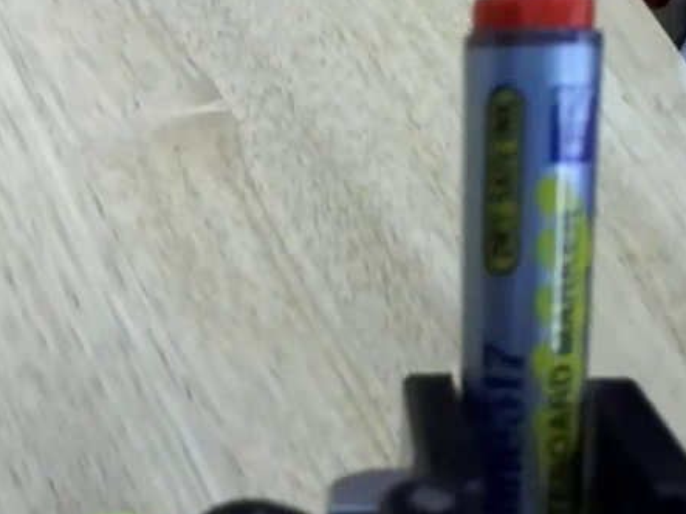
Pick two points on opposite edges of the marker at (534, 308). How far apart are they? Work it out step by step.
Real size: about 1.7 cm
Endpoints: (462, 306), (589, 311)
Size in the image = sqrt((589 - 462)^2 + (311 - 306)^2) = 127 px
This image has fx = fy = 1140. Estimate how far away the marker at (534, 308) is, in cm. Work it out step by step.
Distance = focal length * real size / size in the image = 1140 * 1.7 / 127 = 15.3 cm
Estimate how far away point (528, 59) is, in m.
0.14
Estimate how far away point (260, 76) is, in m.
0.35
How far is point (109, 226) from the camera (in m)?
0.30
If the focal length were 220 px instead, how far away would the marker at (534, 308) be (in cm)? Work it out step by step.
Distance = focal length * real size / size in the image = 220 * 1.7 / 127 = 2.9 cm
